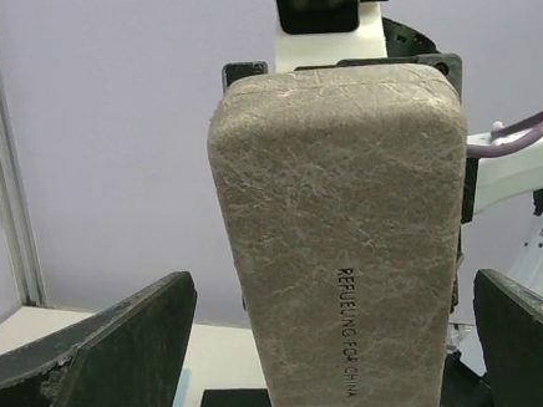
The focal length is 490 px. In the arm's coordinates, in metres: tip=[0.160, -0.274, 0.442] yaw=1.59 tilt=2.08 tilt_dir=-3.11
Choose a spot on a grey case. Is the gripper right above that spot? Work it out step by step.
Grey case: pixel (338, 162)
Where the gripper would land: (330, 317)
Error right in the picture ≈ 0.002 m
Error up in the picture ≈ -0.017 m (measured parallel to the ground, though from here the point appears above the landing spot)
Picture right, in the arm's axes = (cos(yaw), sin(yaw)) = (cos(1.59), sin(1.59)) = (-0.019, 1.000)
Picture up, in the arm's axes = (-sin(yaw), cos(yaw)) = (-1.000, -0.019)
Move = error right × picture right + error up × picture up = 0.002 × (-0.019, 1.000) + (-0.017) × (-1.000, -0.019) = (0.017, 0.002) m
Target = tip + move = (0.160, -0.274) + (0.017, 0.002) = (0.177, -0.272) m
Distance to move = √(0.017² + 0.002²) = 0.017 m
Lined up (within 0.02 m)? 0.017 < 0.02, so yes
